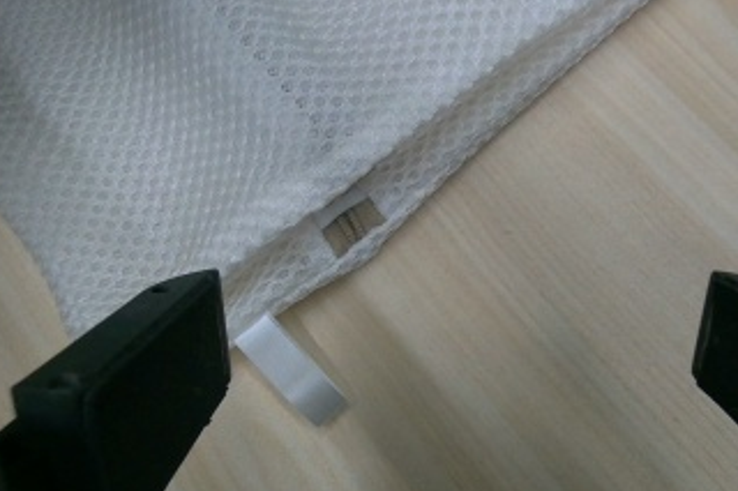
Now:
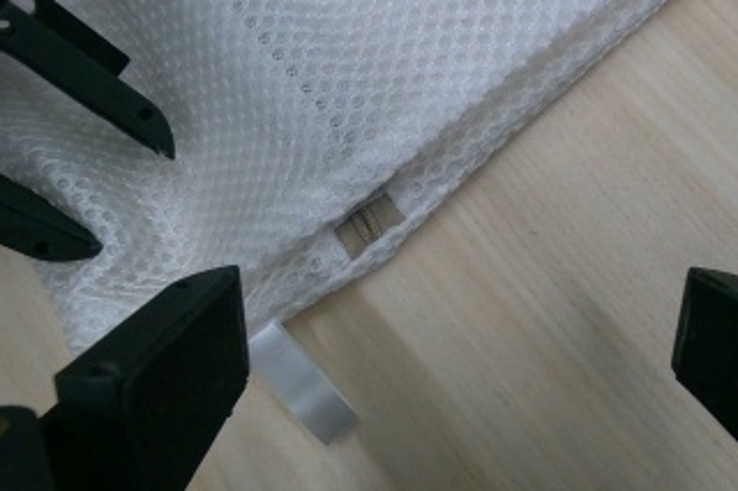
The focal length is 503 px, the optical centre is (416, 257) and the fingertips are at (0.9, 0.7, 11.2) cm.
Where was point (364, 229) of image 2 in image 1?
[349, 230]
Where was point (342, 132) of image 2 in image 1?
[322, 129]
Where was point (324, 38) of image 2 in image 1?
[304, 42]
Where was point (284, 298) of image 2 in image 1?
[276, 293]
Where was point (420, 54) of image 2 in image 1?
[396, 59]
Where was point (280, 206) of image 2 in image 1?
[261, 198]
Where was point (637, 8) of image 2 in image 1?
[593, 29]
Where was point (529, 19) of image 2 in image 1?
[494, 30]
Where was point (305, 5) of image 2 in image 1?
[286, 13]
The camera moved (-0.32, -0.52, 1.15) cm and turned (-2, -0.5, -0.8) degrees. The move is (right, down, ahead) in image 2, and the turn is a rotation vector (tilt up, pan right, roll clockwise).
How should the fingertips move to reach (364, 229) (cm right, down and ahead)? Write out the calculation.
In image 1: (349, 230)
Lens distortion: small
Corrected for the turn = (349, 230) rotated by (2, 0.5, 0.8) degrees = (354, 211)
Parallax in y = 211 − 229 = -18 px
Pixels from centre = 211 − 257 = -46 px
Depth = (focal length × move down − pixels from centre × move ahead) / parallax = (503 × (-0.52) − (-46) × 1.15) / (-18) = (-261.56 − (-52.9)) / (-18) = -208.66 / (-18) = 11.6 cm
Right of the camera = (x − centre x) × depth / focal length = (364 − 416) × 11.6 / 503 = -1.2 cm
Down from the camera = (y − centre y) × depth / focal length = (229 − 257) × 11.6 / 503 = -0.6 cm
Offset = (right, down, depth) − fingertips = (-1.2, -0.6, 11.6) − (0.9, 0.7, 11.2) = (-2.1, -1.3, 0.4) cm
Between the fingers? maybe
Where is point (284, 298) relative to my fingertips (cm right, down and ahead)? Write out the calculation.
In image 1: (276, 293)
Lens distortion: small
Corrected for the turn = (276, 293) rotated by (2, 0.5, 0.8) degrees = (281, 273)
Parallax in y = 273 − 298 = -25 px
Pixels from centre = 273 − 257 = 16 px
Depth = (focal length × move down − pixels from centre × move ahead) / parallax = (503 × (-0.52) − 16 × 1.15) / (-25) = (-261.56 − 18.4) / (-25) = -279.96 / (-25) = 11.2 cm
Right of the camera = (x − centre x) × depth / focal length = (284 − 416) × 11.2 / 503 = -2.9 cm
Down from the camera = (y − centre y) × depth / focal length = (298 − 257) × 11.2 / 503 = 0.9 cm
Offset = (right, down, depth) − fingertips = (-2.9, 0.9, 11.2) − (0.9, 0.7, 11.2) = (-3.8, 0.2, 0.0) cm
Between the fingers? maybe
